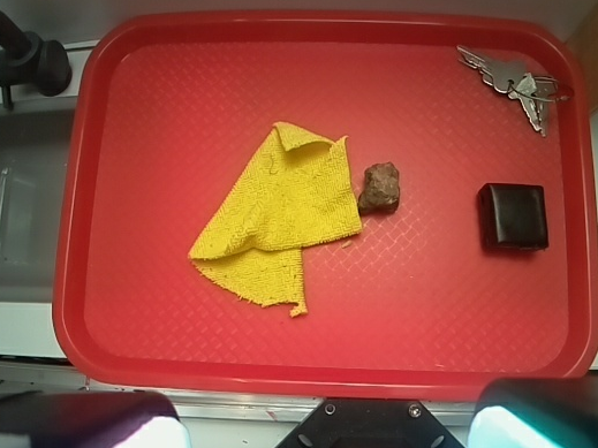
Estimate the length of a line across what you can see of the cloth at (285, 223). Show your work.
Real size ≈ 14.5 cm
Opposite edges: (238, 296), (342, 137)
Size in pixels = √((342 − 238)² + (296 − 137)²) = 190 px
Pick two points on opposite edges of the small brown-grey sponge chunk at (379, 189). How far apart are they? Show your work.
Real size ≈ 2.7 cm
Opposite edges: (362, 189), (399, 189)
Size in pixels = 399 − 362 = 37 px
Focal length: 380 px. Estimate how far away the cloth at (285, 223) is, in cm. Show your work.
Distance from the camera = focal length × real size ÷ size in pixels = 380 × 14.5 ÷ 190 = 29.0 cm
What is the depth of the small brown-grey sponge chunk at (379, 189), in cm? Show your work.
Distance from the camera = focal length × real size ÷ size in pixels = 380 × 2.7 ÷ 37 = 27.7 cm
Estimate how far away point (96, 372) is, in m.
0.283
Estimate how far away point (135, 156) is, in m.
0.312
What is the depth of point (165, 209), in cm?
30.7
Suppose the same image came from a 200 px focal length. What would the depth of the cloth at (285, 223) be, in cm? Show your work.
Distance from the camera = focal length × real size ÷ size in pixels = 200 × 14.5 ÷ 190 = 15.3 cm
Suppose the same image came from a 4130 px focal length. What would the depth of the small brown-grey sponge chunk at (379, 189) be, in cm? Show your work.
Distance from the camera = focal length × real size ÷ size in pixels = 4130 × 2.7 ÷ 37 = 301.4 cm
